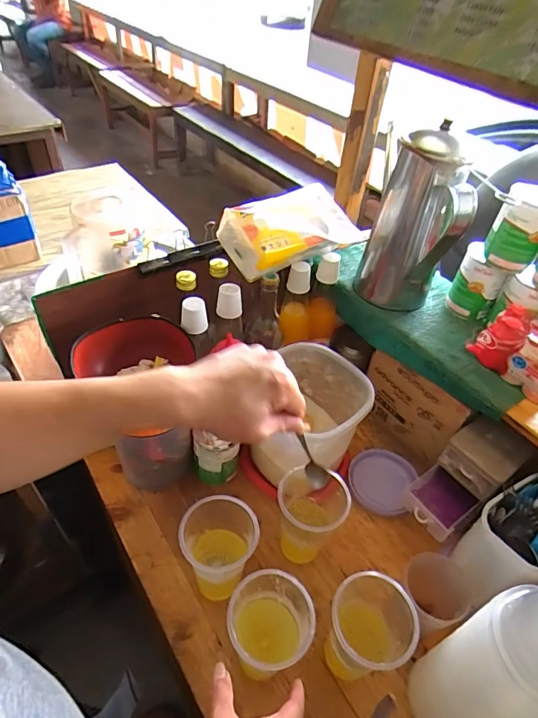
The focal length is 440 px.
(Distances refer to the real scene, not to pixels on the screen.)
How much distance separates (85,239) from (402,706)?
842 mm

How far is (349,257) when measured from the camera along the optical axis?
854 millimetres

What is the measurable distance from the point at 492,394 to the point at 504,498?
14.1cm

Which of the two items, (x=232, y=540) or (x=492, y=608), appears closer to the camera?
(x=492, y=608)

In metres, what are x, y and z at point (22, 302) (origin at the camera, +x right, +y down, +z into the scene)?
(-0.659, -0.151, 1.185)

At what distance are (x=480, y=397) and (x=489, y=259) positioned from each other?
20.9 cm

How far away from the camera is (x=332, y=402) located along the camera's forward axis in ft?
2.460

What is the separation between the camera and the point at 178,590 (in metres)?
0.607

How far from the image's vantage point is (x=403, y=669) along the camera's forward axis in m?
0.566

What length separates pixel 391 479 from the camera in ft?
2.468

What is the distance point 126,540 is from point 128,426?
1.210 ft

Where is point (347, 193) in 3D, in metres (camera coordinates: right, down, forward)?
(0.141, -0.296, 0.793)

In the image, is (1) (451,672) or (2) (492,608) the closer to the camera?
(2) (492,608)

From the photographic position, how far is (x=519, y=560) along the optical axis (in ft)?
1.666

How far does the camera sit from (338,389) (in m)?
0.716

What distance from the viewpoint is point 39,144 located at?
88.70 inches

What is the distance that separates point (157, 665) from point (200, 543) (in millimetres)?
897

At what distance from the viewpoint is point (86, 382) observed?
1.241ft

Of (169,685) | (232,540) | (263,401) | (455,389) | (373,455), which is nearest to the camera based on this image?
(263,401)

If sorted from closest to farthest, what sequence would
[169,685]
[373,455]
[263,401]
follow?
[263,401] < [373,455] < [169,685]

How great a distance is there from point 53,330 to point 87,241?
215 millimetres

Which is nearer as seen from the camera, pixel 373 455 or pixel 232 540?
pixel 232 540

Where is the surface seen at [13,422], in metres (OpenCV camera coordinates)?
(-0.206, 0.051, 0.357)
